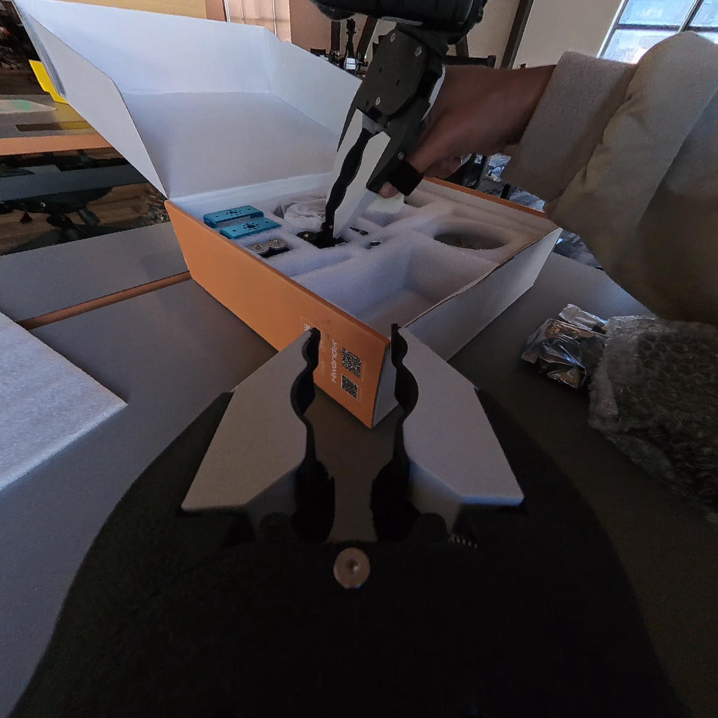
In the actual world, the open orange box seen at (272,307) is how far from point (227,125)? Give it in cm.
37.0
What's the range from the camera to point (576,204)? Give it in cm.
23.6
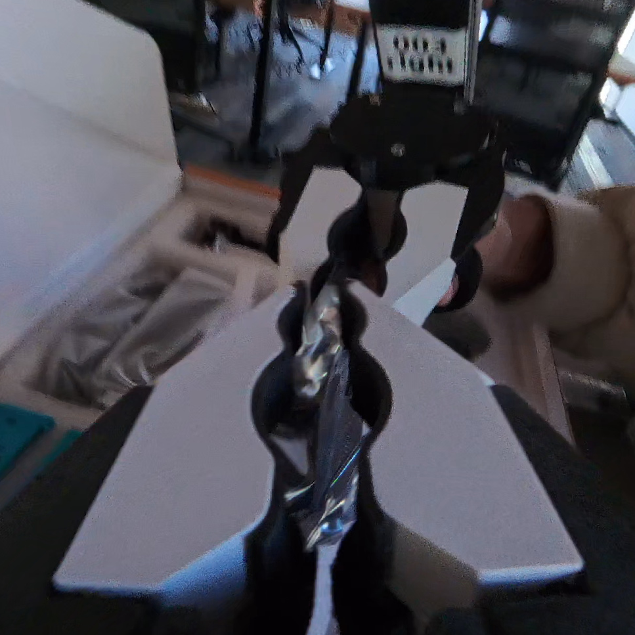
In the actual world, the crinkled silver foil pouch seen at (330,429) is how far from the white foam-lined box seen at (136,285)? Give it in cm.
20.2
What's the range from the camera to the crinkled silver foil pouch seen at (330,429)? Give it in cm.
17.2
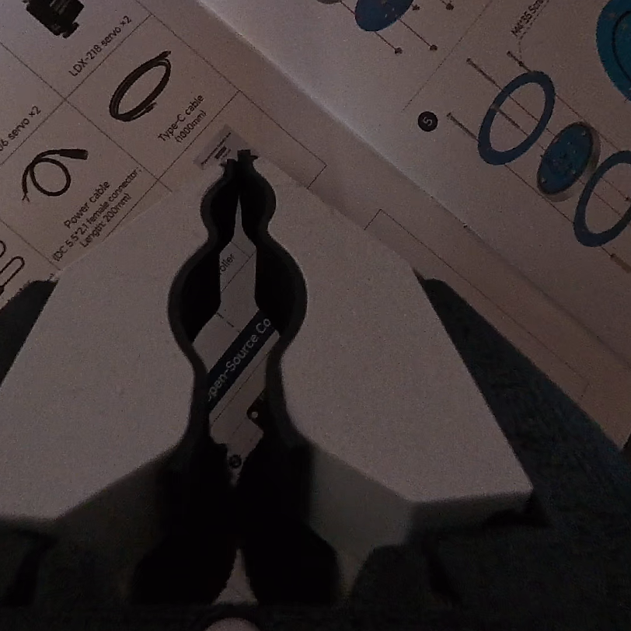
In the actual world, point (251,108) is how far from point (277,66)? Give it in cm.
1.4
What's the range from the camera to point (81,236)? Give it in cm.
13.9
